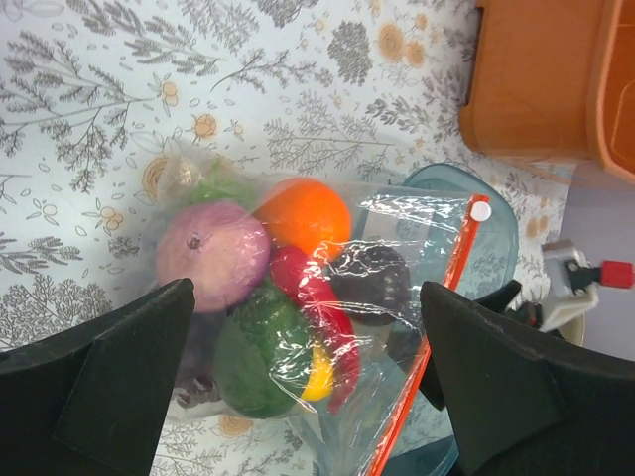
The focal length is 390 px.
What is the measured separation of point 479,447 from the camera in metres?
0.10

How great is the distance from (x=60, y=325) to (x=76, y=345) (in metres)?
0.25

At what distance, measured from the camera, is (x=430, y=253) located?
302 millimetres

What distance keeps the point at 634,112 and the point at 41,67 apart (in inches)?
32.11

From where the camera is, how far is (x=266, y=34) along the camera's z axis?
1.124 feet

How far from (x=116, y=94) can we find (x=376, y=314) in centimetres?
25.0

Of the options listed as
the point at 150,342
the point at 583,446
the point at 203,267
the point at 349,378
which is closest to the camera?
the point at 583,446

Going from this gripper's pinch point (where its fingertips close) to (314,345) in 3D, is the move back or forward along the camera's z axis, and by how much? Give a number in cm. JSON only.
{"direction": "forward", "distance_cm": 11.2}

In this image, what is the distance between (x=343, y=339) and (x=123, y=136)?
0.22 meters

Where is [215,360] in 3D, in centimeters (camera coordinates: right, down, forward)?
(-6.2, 7.9, 25.7)

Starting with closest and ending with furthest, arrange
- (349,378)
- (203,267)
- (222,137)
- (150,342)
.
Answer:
(150,342)
(203,267)
(349,378)
(222,137)

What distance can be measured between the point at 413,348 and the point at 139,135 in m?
0.27

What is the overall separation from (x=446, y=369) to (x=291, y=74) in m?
0.32

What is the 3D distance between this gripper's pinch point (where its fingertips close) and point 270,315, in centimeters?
10.7

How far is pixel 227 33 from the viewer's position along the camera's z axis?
32.3cm

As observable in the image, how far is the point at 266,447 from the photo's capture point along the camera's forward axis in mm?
409

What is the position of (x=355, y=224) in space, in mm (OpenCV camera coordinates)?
(33, -12, 282)

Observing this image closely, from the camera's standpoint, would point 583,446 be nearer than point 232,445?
Yes

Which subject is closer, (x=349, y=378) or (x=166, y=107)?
(x=349, y=378)

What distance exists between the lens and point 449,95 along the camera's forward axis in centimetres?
49.3

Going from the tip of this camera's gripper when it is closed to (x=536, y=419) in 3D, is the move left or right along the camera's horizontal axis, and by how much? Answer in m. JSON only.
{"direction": "right", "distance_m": 0.044}

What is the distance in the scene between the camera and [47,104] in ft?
0.86

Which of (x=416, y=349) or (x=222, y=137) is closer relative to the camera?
(x=416, y=349)

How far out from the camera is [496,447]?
8.9 cm

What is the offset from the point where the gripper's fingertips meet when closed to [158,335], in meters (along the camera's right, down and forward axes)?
(-0.044, 0.010, -0.034)

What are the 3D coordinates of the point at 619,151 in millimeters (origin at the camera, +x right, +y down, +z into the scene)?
(519, -151, 643)

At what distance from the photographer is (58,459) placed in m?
0.07
